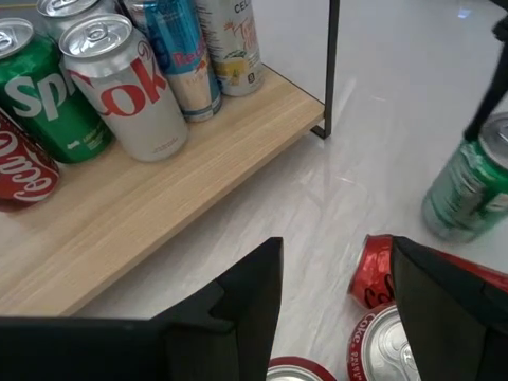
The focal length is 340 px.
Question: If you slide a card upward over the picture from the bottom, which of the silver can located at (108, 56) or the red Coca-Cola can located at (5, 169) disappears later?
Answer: the silver can

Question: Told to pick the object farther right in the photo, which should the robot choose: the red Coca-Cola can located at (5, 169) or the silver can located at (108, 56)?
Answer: the silver can

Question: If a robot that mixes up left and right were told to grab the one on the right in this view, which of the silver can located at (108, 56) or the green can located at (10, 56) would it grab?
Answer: the green can

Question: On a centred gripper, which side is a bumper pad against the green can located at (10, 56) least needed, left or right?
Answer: right

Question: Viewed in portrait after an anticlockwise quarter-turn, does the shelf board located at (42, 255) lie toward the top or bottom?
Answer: bottom

